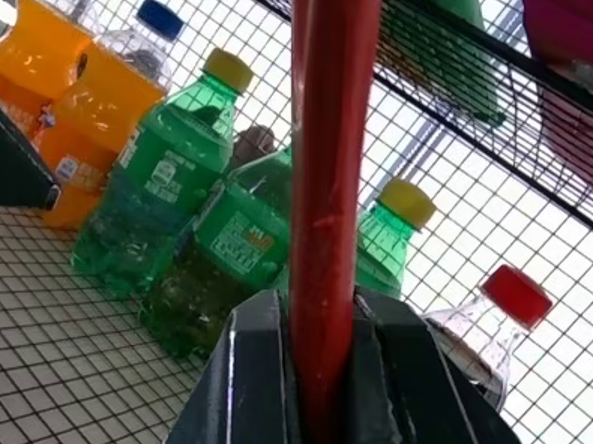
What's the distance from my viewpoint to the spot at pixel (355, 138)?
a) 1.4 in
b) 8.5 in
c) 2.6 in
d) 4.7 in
c
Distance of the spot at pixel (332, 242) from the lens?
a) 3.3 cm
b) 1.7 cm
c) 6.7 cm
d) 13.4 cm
c
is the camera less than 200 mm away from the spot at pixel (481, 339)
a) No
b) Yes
a
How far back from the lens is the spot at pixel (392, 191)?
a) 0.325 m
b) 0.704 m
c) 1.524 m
a
